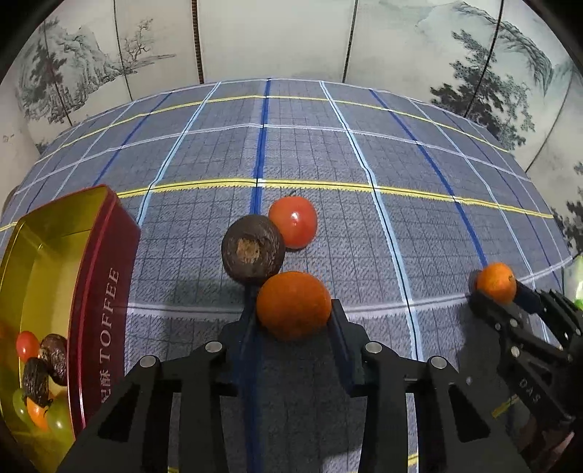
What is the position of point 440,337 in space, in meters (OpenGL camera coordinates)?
(0.103, -0.063, -0.120)

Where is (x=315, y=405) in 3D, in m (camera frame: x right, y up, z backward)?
(0.013, -0.088, -0.099)

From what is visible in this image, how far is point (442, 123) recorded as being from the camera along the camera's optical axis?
1.074ft

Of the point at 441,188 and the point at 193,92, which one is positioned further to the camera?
the point at 193,92

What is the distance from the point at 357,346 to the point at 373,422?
0.115 feet

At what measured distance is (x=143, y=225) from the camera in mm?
156

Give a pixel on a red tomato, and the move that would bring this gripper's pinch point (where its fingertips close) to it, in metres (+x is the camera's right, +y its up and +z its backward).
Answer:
(293, 222), offset (0.001, 0.049, -0.002)

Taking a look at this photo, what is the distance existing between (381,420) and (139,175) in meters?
0.266

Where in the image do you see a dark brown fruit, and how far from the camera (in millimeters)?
(253, 249), 121 millimeters

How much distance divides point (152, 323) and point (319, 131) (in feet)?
0.830

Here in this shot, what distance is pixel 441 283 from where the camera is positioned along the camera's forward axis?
5.60 inches

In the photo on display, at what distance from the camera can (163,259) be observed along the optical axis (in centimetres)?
14.1

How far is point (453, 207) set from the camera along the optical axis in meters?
0.188

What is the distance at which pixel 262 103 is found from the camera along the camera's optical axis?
0.282 m

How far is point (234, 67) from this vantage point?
55.5 centimetres

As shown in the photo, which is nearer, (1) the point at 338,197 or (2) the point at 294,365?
(2) the point at 294,365

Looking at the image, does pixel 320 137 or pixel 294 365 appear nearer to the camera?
pixel 294 365

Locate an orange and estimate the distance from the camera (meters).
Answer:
[293,305], 0.096 meters

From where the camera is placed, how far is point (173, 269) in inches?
5.43

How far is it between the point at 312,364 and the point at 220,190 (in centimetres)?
14.9
